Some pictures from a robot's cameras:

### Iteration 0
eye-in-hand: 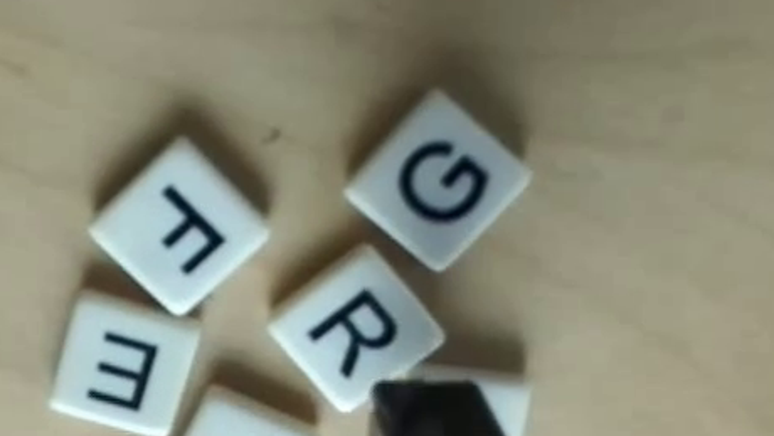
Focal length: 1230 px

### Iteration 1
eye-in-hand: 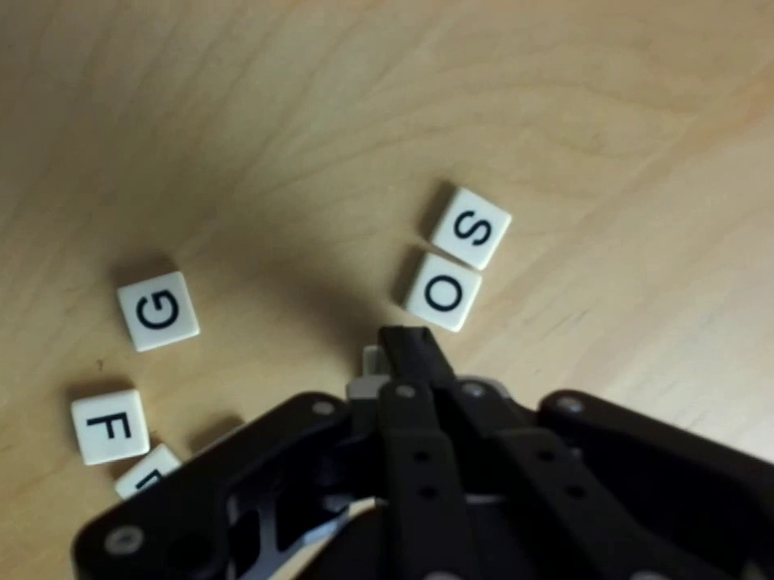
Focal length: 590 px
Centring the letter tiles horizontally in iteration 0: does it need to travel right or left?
right

